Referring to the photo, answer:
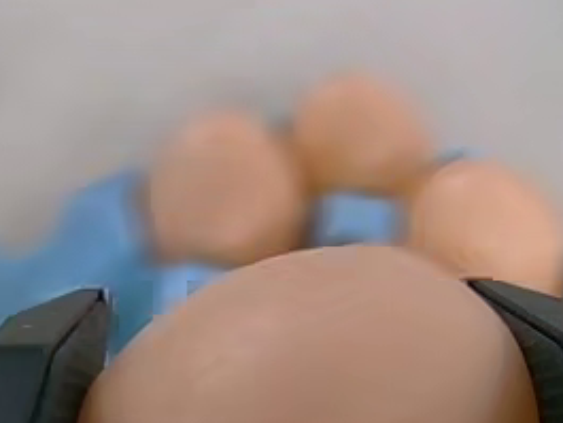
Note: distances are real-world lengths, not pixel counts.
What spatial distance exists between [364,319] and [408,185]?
0.148m

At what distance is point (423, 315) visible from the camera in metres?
0.081

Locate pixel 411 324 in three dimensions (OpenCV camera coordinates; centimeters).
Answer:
(1.2, 1.1, 8.0)

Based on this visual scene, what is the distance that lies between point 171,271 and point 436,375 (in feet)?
0.413

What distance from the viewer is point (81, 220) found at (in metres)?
0.209

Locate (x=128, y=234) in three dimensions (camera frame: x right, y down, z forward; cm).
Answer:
(-3.7, 0.6, 20.3)

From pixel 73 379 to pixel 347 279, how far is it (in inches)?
1.12

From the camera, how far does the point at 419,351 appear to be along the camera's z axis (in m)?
0.078

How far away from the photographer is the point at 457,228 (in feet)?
0.681

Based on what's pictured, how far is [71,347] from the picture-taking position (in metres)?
0.079

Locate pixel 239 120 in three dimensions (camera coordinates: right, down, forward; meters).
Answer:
(-0.012, -0.024, 0.226)

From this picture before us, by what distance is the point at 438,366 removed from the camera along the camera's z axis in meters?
0.077

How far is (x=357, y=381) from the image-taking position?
74 mm

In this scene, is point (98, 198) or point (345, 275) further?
point (98, 198)

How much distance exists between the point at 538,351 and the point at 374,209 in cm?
13.2

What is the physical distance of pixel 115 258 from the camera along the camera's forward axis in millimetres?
200

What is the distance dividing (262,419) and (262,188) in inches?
5.56

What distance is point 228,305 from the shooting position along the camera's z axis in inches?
3.22

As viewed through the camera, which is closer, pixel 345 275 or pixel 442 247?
pixel 345 275

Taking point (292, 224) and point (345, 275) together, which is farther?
point (292, 224)
